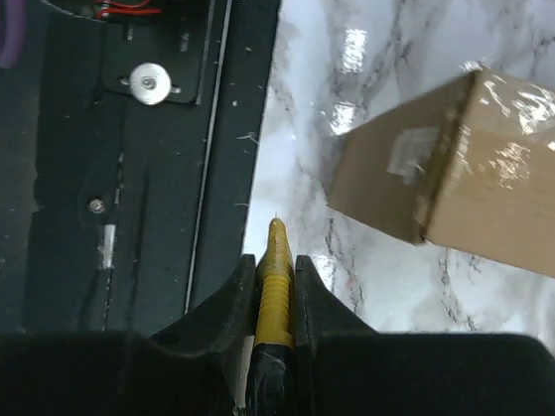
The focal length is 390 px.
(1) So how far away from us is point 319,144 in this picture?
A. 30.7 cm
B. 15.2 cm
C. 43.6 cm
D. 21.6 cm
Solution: A
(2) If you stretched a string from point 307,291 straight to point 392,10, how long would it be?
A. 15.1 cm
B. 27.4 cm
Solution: B
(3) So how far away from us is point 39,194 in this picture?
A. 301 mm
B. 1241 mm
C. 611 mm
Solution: A
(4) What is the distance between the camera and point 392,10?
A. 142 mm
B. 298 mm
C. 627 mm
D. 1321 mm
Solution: B
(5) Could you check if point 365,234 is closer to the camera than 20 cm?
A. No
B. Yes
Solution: A
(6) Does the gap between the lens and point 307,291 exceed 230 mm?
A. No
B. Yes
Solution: A
